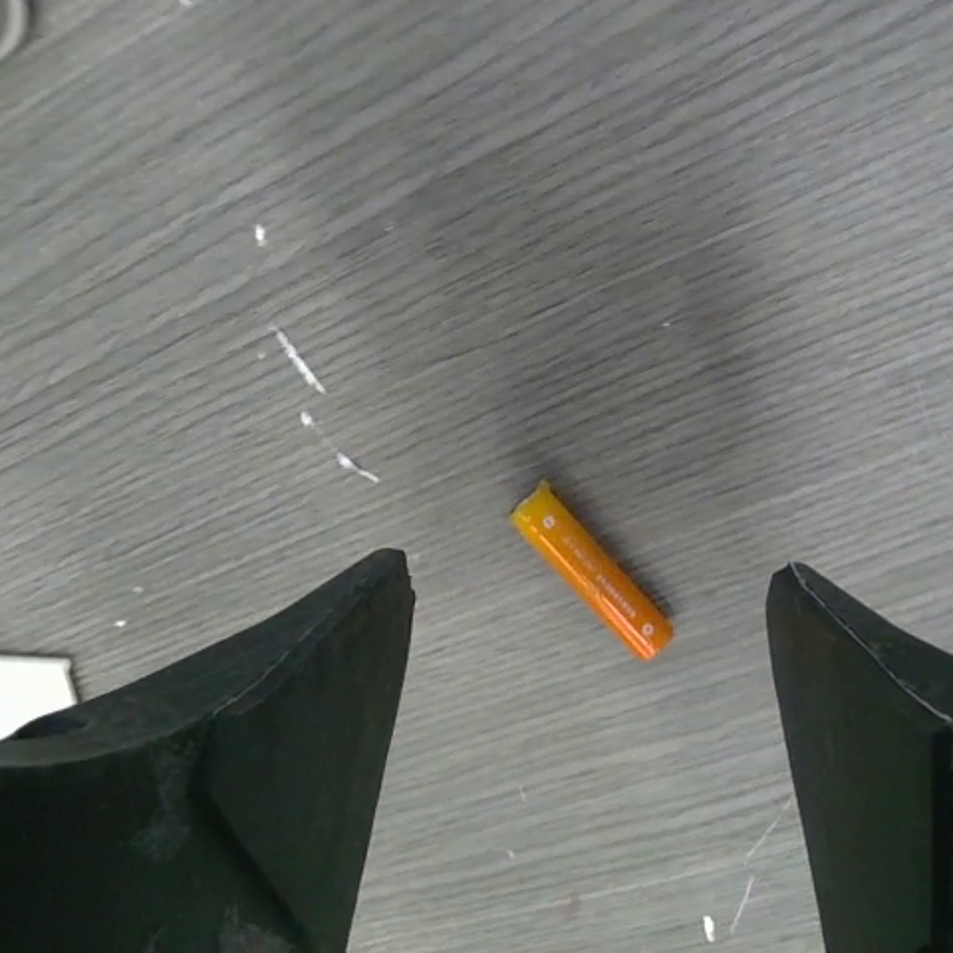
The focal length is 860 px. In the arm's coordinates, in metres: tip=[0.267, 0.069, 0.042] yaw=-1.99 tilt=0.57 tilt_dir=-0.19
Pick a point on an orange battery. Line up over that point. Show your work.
Orange battery: pixel (544, 521)
Going straight down, the gripper lands at: (612, 509)
Gap right in the picture ~ -0.012 m
Gap up in the picture ~ 0.000 m
Picture right, in the arm's axes = (cos(yaw), sin(yaw)) = (cos(-1.99), sin(-1.99)) = (-0.407, -0.913)
Picture up, in the arm's axes = (-sin(yaw), cos(yaw)) = (0.913, -0.407)
Move = gap right * picture right + gap up * picture up = -0.012 * (-0.407, -0.913) + 0.000 * (0.913, -0.407) = (0.005, 0.011) m
Goal = tip + move = (0.267, 0.069) + (0.005, 0.011) = (0.272, 0.080) m
Length of the move = sqrt(0.005**2 + 0.011**2) = 0.012 m
Lined up before the move (within 0.02 m)? 0.012 < 0.02, so yes
